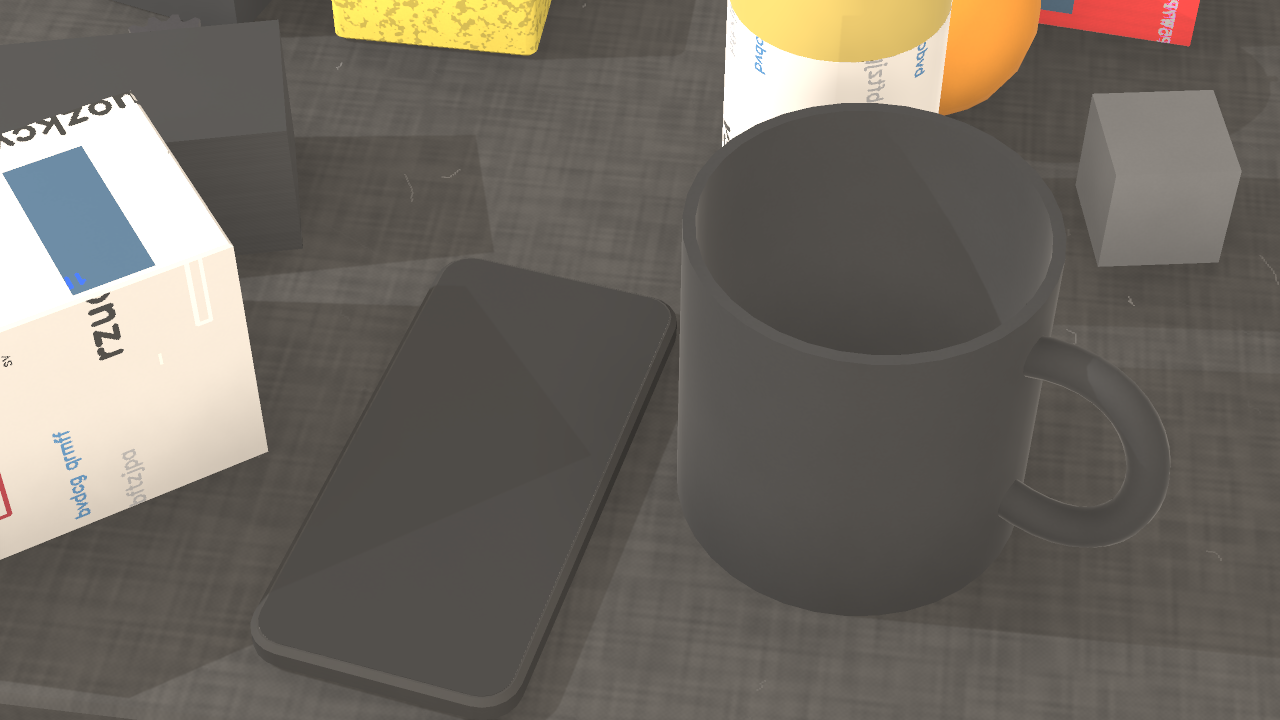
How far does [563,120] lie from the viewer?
0.694m

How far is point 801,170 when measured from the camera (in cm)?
57.1

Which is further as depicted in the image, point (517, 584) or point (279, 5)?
point (279, 5)

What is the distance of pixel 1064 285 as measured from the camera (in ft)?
2.120

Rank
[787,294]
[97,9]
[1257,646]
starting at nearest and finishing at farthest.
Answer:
[1257,646]
[787,294]
[97,9]

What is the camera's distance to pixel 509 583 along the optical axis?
1.846 ft

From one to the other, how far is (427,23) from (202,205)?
0.170 metres

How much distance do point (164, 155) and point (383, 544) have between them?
10.9 cm

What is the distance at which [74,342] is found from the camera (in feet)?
1.781

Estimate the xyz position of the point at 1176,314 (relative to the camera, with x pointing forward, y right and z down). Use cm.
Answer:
(63.8, 14.7, -1.2)

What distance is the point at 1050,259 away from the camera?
1.740 feet

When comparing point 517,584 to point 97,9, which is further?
point 97,9

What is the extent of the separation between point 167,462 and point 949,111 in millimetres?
247

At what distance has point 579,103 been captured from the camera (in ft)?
2.294

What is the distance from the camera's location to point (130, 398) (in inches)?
22.20

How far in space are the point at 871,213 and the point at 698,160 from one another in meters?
0.108

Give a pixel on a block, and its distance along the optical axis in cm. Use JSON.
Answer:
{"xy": [1157, 178], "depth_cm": 62.8}

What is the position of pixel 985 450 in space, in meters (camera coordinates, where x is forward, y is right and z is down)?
(0.536, 0.079, 0.021)
